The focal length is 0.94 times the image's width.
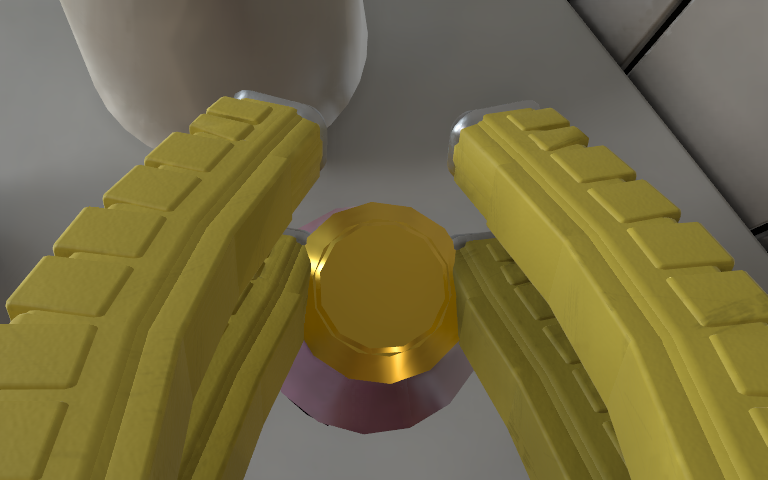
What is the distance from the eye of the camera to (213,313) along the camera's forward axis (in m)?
0.10

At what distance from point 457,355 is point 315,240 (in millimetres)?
50

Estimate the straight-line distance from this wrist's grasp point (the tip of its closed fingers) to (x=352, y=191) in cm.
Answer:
21.6

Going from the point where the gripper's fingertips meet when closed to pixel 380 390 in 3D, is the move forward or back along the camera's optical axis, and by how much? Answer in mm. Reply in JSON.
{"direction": "forward", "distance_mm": 21}

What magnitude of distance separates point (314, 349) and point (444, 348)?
0.03 m

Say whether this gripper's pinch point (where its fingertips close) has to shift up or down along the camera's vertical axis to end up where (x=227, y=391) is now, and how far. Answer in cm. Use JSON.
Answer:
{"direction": "down", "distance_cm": 3.1}

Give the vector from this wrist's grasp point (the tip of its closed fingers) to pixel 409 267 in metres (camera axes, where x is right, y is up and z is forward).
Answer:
(0.005, -0.012, -0.002)

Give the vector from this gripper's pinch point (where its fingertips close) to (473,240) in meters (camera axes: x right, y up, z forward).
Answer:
(0.019, -0.007, 0.006)

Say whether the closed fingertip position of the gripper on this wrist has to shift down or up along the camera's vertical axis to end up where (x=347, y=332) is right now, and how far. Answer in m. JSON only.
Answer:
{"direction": "down", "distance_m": 0.024}

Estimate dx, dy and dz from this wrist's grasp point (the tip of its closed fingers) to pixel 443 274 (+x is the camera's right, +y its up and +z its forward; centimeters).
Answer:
(1.2, -1.3, -0.2)

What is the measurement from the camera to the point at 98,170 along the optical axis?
0.35 m

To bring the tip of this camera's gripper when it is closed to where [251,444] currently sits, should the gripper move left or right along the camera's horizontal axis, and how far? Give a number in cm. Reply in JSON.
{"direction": "left", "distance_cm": 2.2}

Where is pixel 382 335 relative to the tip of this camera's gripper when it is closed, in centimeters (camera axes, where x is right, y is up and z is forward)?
(0.0, -2.5, -0.6)

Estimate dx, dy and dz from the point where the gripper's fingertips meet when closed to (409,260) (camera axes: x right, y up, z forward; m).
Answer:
(0.005, -0.011, -0.002)

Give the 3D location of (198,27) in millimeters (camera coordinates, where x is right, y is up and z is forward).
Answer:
(-56, 64, 218)

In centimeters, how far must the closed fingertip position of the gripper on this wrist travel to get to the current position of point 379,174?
21.9

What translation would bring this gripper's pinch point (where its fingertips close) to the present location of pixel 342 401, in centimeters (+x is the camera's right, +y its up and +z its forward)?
(-1.0, -4.5, 2.5)

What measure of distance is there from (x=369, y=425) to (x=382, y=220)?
5.8 centimetres

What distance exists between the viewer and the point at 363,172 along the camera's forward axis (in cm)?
36.4

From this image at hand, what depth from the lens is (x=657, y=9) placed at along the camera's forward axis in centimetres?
34.4
